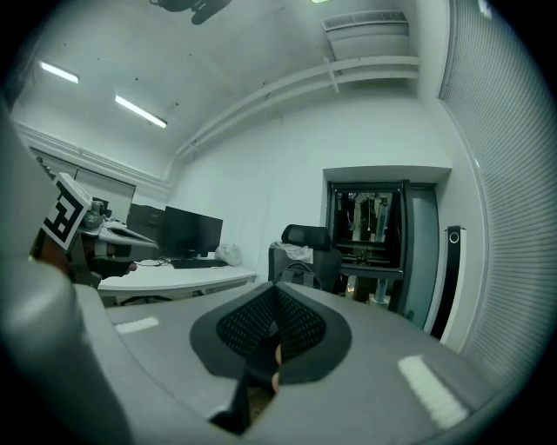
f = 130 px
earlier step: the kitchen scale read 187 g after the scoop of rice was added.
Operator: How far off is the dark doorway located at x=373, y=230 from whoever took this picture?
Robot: about 1.41 m
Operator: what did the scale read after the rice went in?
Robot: 187 g
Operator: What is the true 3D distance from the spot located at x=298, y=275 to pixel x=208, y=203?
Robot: about 2.15 m
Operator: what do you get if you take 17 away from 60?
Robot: 43
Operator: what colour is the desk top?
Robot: the desk top is white.
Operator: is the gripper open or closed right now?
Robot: it looks closed, with the two fingers meeting at the tips.
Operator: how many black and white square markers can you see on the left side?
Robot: there's one black and white square marker.
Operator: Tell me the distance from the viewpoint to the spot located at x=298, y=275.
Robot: about 0.74 m
